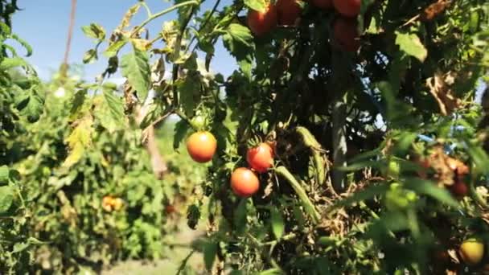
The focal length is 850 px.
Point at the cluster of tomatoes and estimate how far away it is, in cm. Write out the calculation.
Position in the image: (240, 174)
Edges: (186, 141), (264, 172)
Span in pixels = sqrt((264 - 186)^2 + (172 - 141)^2) = 84 px
Physical span: about 15.5 cm
Depth = focal length * physical span / span in pixels = 850 * 15.5 / 84 = 156.8 cm
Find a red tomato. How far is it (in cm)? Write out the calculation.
Position in the image: (346, 34)
Edges: (340, 17), (353, 51)
Span in pixels = sqrt((353 - 340)^2 + (51 - 17)^2) = 36 px
Physical span: about 6.3 cm
Depth = focal length * physical span / span in pixels = 850 * 6.3 / 36 = 148.8 cm
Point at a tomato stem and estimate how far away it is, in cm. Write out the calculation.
Position in the image: (300, 194)
Edges: (281, 166), (319, 220)
Span in pixels = sqrt((319 - 281)^2 + (220 - 166)^2) = 66 px
Physical span: about 11.5 cm
Depth = focal length * physical span / span in pixels = 850 * 11.5 / 66 = 148.1 cm
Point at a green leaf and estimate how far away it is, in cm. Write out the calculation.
Position in the image: (137, 71)
Edges: (133, 47), (144, 100)
Span in pixels = sqrt((144 - 133)^2 + (100 - 47)^2) = 54 px
Physical span: about 9.4 cm
Depth = focal length * physical span / span in pixels = 850 * 9.4 / 54 = 148.0 cm
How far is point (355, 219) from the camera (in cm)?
147.7
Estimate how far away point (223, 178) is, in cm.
176.1
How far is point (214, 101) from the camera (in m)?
1.677
